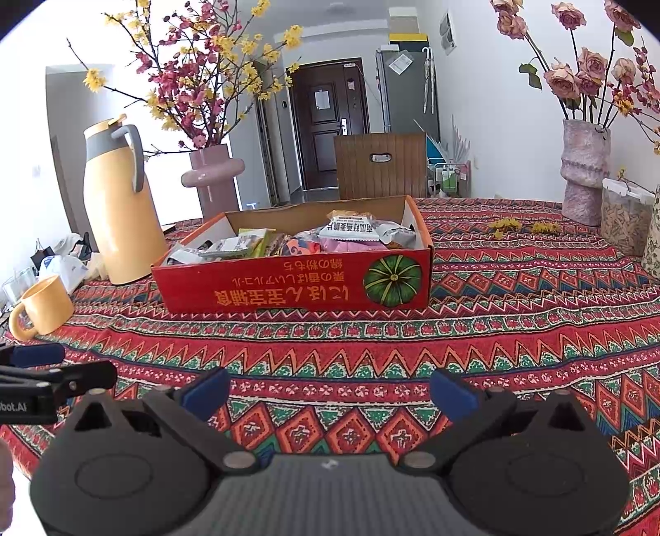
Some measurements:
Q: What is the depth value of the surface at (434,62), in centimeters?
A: About 218.5 centimeters
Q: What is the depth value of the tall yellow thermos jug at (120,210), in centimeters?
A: About 42.5 centimeters
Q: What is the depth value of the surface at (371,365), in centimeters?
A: About 25.2 centimeters
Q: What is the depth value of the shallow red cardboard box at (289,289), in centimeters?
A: About 31.6 centimeters
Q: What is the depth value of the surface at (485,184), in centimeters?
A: About 154.8 centimeters
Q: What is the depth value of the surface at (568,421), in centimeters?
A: About 6.1 centimeters
